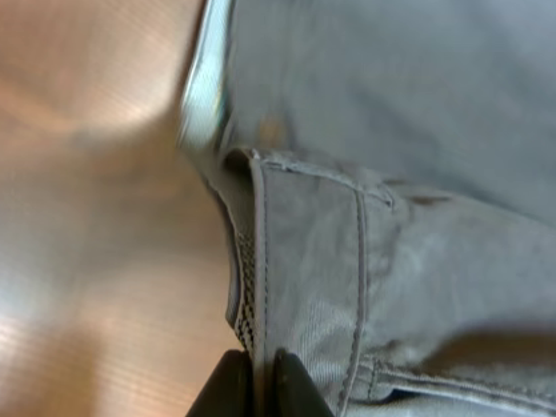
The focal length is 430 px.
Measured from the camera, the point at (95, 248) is 25.5 centimetres away.
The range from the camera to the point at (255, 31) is 26.3 centimetres.
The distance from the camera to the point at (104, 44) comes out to 23.2 centimetres.
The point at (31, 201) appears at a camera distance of 23.6 centimetres.
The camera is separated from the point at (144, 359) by 28.2 centimetres.
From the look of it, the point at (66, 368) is 26.4 centimetres from the camera.
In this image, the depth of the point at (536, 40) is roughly 34.0 centimetres.
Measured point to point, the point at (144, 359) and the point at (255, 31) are 22.1 centimetres apart.
